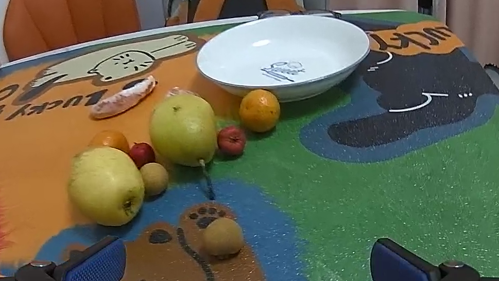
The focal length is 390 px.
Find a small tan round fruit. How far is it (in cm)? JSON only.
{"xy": [156, 178], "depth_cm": 31.6}
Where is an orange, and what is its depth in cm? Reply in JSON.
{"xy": [259, 111], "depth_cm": 35.1}
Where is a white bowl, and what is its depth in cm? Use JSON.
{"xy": [296, 57], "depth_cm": 47.9}
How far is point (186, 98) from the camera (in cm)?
33.6
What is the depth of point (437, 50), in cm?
46.2
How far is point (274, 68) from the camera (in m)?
0.466
